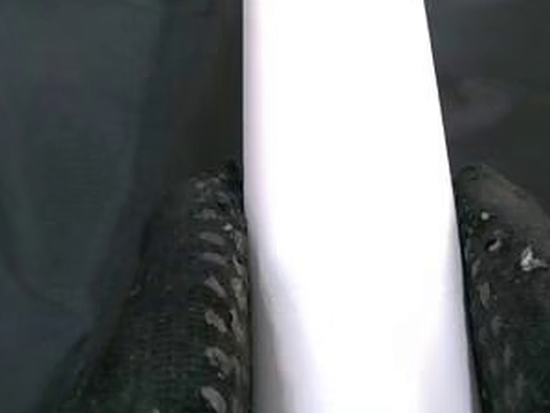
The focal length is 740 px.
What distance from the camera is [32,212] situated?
20.0cm

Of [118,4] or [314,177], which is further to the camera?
[118,4]

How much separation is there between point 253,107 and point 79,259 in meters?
0.112

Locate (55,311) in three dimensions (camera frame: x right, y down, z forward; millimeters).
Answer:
(-52, 25, 179)

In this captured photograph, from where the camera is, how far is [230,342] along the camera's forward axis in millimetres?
67

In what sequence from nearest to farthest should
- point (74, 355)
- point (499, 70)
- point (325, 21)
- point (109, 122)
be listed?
point (325, 21), point (74, 355), point (109, 122), point (499, 70)

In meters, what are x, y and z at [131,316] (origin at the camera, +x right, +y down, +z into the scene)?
(-0.013, 0.010, 0.068)

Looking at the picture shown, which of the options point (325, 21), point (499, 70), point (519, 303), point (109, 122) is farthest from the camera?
point (499, 70)

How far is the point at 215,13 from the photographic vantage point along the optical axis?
0.946 ft

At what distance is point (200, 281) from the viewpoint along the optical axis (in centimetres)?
7.1

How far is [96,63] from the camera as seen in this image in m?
0.252

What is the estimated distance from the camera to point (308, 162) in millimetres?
85

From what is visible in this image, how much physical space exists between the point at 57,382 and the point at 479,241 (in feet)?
0.377

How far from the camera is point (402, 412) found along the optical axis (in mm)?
74

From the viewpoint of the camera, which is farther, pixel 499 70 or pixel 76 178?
pixel 499 70

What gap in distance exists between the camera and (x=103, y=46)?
26.0cm

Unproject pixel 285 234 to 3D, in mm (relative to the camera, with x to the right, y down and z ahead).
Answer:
(1, 3, 82)

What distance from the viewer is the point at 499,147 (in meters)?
0.278

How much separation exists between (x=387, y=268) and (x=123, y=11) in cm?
22.4

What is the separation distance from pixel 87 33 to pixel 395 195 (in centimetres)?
20.7

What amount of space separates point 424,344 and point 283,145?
27mm

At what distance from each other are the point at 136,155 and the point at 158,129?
0.048 feet

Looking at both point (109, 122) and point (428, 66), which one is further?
point (109, 122)
